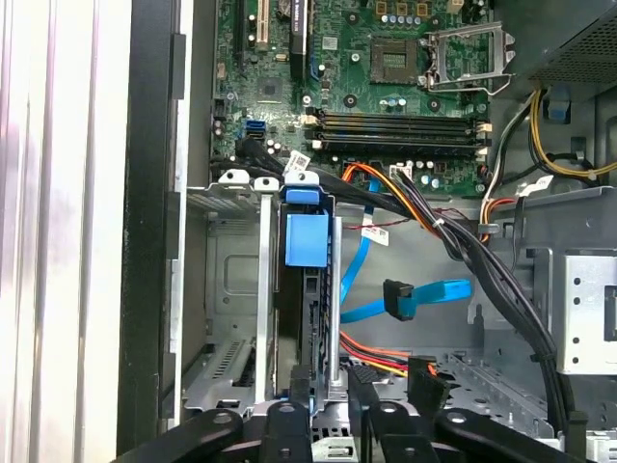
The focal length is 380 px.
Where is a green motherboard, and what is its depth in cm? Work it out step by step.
Location: (255, 89)
Edge pixels: (215, 92), (487, 99)
Size in pixels = sqrt((487 - 215)^2 + (99 - 92)^2) = 272 px
Real size: about 24.0 cm
Depth = focal length * real size / size in pixels = 380 * 24.0 / 272 = 33.5 cm
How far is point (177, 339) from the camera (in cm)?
18.1
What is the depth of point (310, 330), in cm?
19.8
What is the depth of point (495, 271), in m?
0.259
